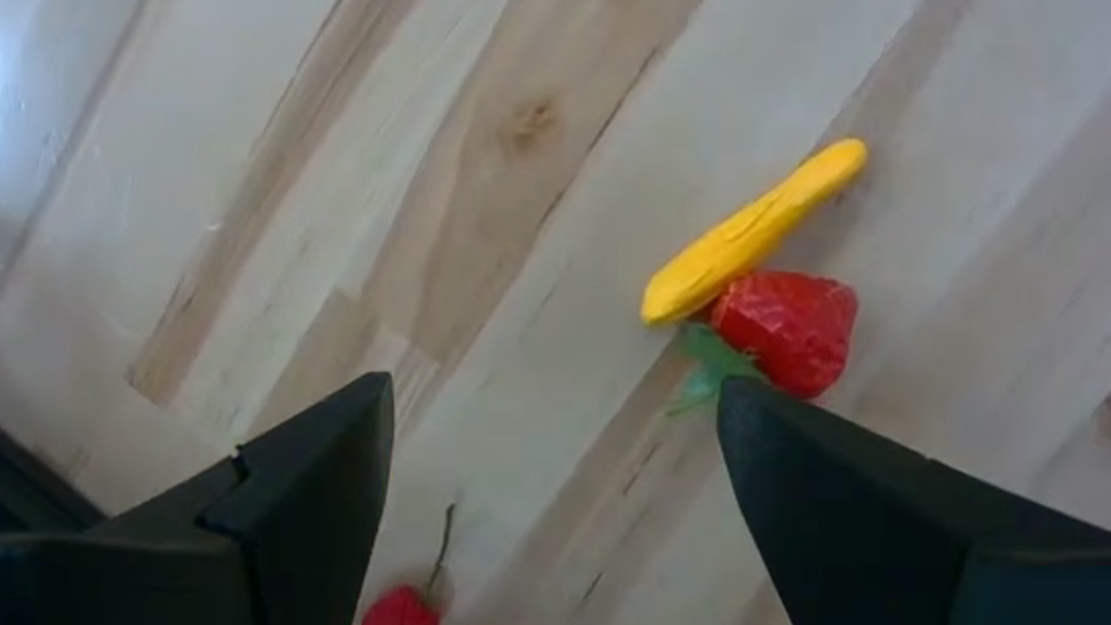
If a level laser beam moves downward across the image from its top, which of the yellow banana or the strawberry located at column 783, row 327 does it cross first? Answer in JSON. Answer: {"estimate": "the yellow banana"}
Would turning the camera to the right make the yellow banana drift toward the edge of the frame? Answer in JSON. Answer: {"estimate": "no"}
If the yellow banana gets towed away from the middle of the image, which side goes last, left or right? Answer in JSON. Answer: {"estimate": "left"}
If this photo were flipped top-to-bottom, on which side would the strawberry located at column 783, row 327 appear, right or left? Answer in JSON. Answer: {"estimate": "right"}
